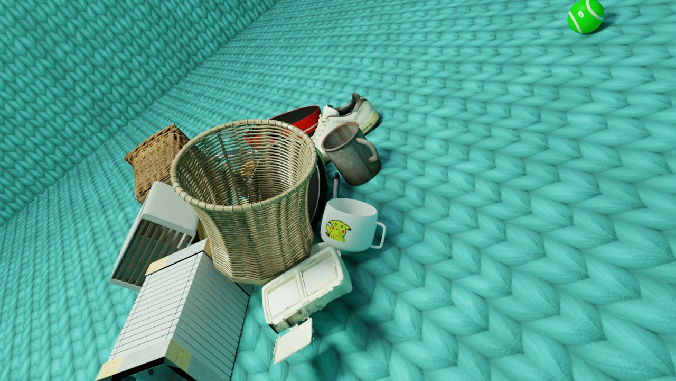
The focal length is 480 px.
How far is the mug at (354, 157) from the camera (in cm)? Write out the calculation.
Edges: (334, 128), (371, 179)
Real size: about 13.1 cm
Size in pixels = sqrt((371 - 334)^2 + (179 - 128)^2) = 63 px
Depth = focal length * real size / size in pixels = 480 * 13.1 / 63 = 99.8 cm
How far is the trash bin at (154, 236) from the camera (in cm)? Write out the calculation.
Edges: (172, 187), (122, 287)
Real size: about 25.3 cm
Size in pixels = sqrt((172 - 122)^2 + (287 - 187)^2) = 112 px
Depth = focal length * real size / size in pixels = 480 * 25.3 / 112 = 108.4 cm
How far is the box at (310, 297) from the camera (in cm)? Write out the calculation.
Edges: (323, 243), (275, 363)
Real size: about 19.4 cm
Size in pixels = sqrt((323 - 275)^2 + (363 - 243)^2) = 129 px
Depth = focal length * real size / size in pixels = 480 * 19.4 / 129 = 72.2 cm
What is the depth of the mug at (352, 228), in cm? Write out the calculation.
Edges: (320, 227), (385, 227)
Real size: about 11.3 cm
Size in pixels = 385 - 320 = 65 px
Depth = focal length * real size / size in pixels = 480 * 11.3 / 65 = 83.4 cm
